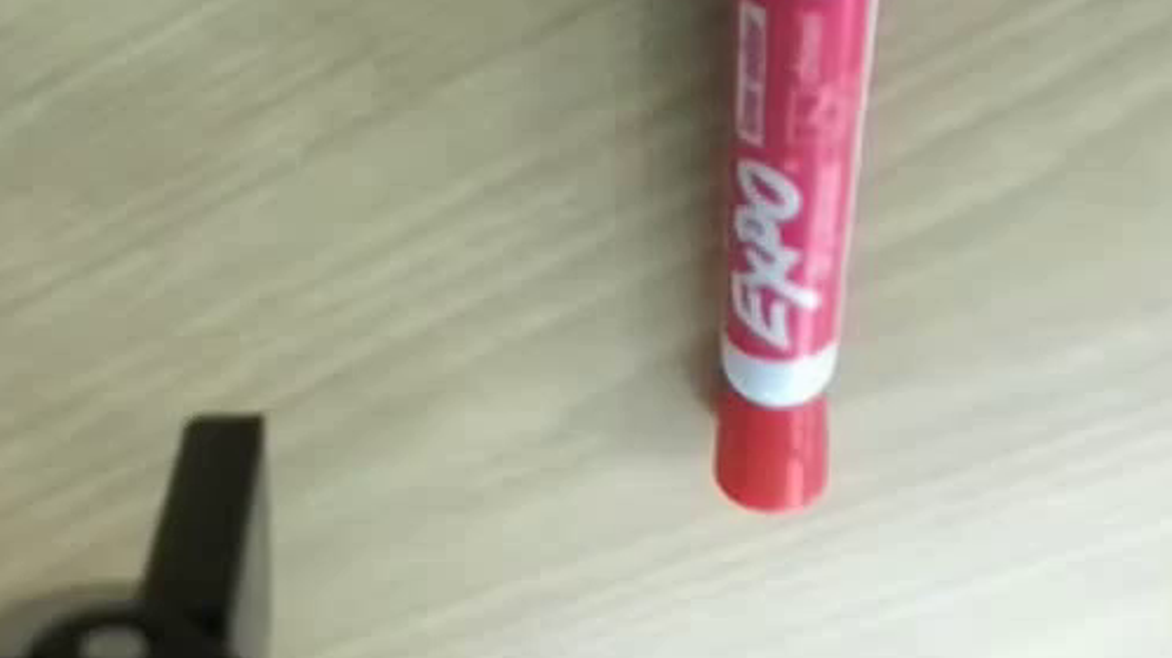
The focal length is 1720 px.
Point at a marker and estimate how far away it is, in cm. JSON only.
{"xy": [799, 118], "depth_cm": 21.8}
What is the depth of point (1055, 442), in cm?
29.3
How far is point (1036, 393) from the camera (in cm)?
28.4
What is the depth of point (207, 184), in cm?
24.1
